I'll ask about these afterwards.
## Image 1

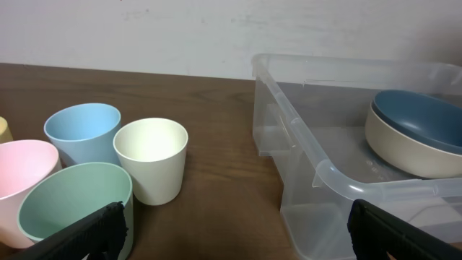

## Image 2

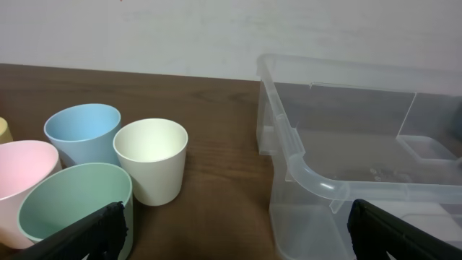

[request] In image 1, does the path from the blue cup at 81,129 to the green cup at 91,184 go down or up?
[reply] Down
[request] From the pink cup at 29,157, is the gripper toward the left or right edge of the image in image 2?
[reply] Right
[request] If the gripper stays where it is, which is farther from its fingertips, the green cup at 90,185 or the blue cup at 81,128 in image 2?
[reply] The blue cup
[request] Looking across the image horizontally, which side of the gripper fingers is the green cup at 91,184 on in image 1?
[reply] Left
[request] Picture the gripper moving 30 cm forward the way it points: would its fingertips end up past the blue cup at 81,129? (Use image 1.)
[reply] Yep
